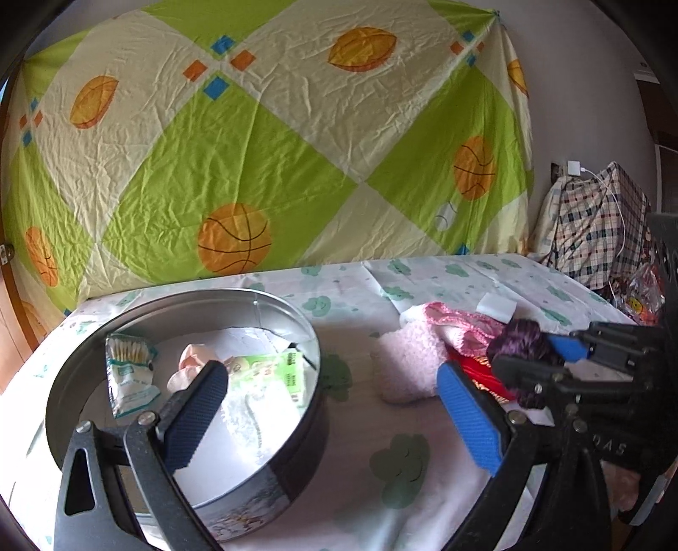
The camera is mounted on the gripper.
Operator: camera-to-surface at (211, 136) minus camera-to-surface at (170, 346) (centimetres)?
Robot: The surface at (211, 136) is farther by 8.2 centimetres.
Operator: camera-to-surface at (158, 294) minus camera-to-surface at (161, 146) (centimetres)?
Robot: The surface at (158, 294) is farther by 10.6 centimetres.
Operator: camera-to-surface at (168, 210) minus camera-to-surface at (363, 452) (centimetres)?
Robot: The surface at (168, 210) is farther by 22.7 centimetres.
